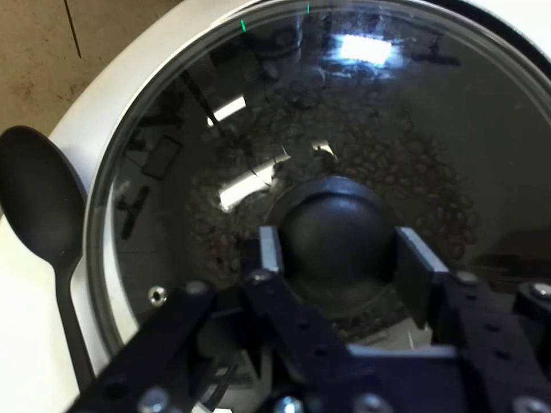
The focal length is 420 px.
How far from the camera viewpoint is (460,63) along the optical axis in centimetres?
20.3

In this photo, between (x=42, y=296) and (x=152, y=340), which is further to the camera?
(x=42, y=296)

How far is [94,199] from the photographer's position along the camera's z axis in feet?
0.720

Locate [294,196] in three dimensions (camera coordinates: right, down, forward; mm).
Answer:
(7, -4, 163)

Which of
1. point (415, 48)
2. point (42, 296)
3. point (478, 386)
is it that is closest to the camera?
point (478, 386)

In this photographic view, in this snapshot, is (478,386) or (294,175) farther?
(294,175)

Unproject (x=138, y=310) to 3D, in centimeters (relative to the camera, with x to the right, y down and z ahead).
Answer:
(-7.4, 5.6, 22.3)

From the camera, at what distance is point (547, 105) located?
0.200m

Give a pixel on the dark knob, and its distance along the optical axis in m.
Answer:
(333, 229), 0.156 m

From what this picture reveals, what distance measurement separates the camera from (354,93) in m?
0.211

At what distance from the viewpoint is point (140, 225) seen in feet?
0.732

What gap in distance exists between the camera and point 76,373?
1.098 feet

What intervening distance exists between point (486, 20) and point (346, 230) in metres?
0.123

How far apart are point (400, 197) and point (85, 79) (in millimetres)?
1115

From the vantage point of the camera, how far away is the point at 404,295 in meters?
0.157

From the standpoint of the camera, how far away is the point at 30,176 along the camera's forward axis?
323mm

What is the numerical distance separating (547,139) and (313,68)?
0.114 metres

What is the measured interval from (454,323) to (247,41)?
162 millimetres
